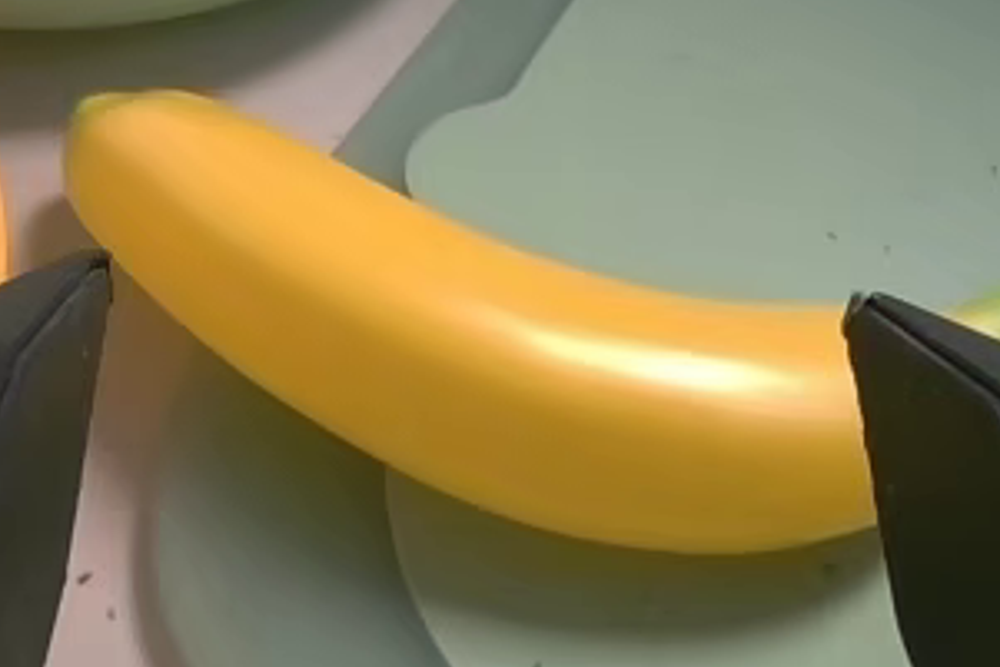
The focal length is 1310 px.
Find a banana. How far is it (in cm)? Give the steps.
Pixel: (596, 409)
Edge pixels: (420, 478), (497, 245)
Apparent span = sqrt((497 - 420)^2 + (478 - 245)^2) = 245 px
Actual span: about 3.5 cm
Depth = focal length * actual span / apparent span = 1310 * 3.5 / 245 = 18.7 cm
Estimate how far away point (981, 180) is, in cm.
22.9
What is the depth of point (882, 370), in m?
0.119
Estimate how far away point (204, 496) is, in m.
0.196
